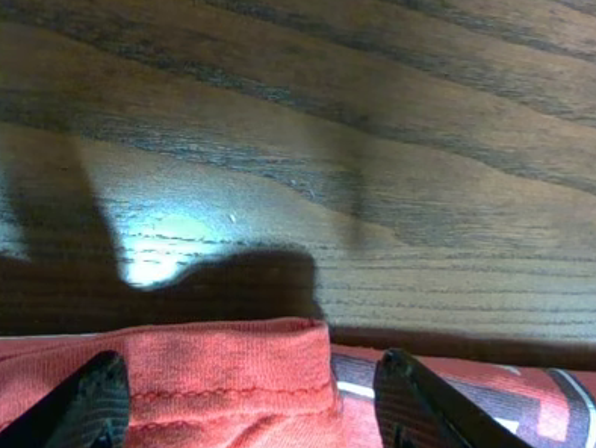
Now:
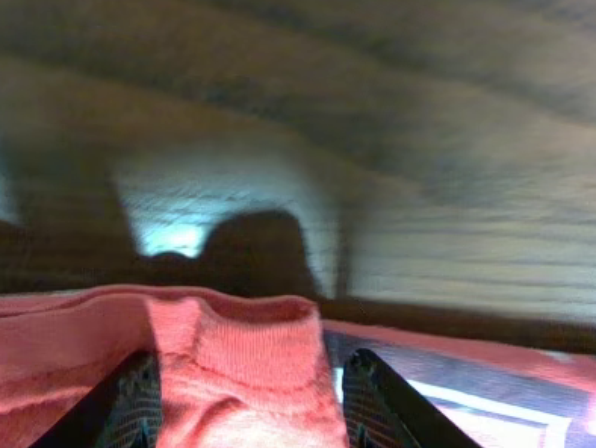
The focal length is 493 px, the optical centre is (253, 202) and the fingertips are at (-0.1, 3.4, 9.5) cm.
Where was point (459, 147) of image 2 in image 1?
[427, 198]
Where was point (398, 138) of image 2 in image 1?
[376, 192]
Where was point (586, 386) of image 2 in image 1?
[534, 394]
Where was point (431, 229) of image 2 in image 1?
[405, 265]
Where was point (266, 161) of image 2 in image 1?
[267, 212]
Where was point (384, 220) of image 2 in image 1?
[365, 258]
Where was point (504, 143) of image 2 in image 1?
[464, 194]
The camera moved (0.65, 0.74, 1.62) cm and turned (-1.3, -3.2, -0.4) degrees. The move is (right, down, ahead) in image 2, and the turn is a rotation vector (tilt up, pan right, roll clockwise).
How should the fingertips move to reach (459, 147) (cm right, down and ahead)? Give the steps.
Match in image 1: (427, 198)
Lens distortion: small
Without the rotation = (427, 198) rotated by (1.3, 3.2, 0.4) degrees = (459, 188)
Shift in y = 188 − 147 = 41 px
Pixels from centre = 188 − 202 = -14 px
Depth = (focal length × move down − pixels from centre × move ahead) ÷ shift = (493 × 0.74 − (-14) × 1.62) ÷ 41 = (364.82 − (-22.68)) ÷ 41 = 387.5 ÷ 41 = 9.5 cm
Right of the camera = (x − centre x) × depth ÷ focal length = (459 − 253) × 9.5 ÷ 493 = 4.0 cm
Down from the camera = (y − centre y) × depth ÷ focal length = (147 − 202) × 9.5 ÷ 493 = -1.1 cm
From the fingertips = (right, down, depth) − fingertips = (4.0, -1.1, 9.5) − (-0.1, 3.4, 9.5) = (4.1, -4.5, 0.0) cm
Would the fingertips close on that exact spot? no
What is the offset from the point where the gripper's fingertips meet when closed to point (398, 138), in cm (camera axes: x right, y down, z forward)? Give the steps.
Match in image 1: (376, 192)
Lens distortion: small
Without the rotation = (376, 192) rotated by (1.3, 3.2, 0.4) degrees = (406, 182)
Shift in y = 182 − 138 = 44 px
Pixels from centre = 182 − 202 = -20 px
Depth = (focal length × move down − pixels from centre × move ahead) ÷ shift = (493 × 0.74 − (-20) × 1.62) ÷ 44 = (364.82 − (-32.4)) ÷ 44 = 397.22 ÷ 44 = 9.0 cm
Right of the camera = (x − centre x) × depth ÷ focal length = (398 − 253) × 9.0 ÷ 493 = 2.6 cm
Down from the camera = (y − centre y) × depth ÷ focal length = (138 − 202) × 9.0 ÷ 493 = -1.2 cm
From the fingertips = (right, down, depth) − fingertips = (2.6, -1.2, 9.0) − (-0.1, 3.4, 9.5) = (2.7, -4.6, -0.5) cm
Would the fingertips close on that exact spot? no
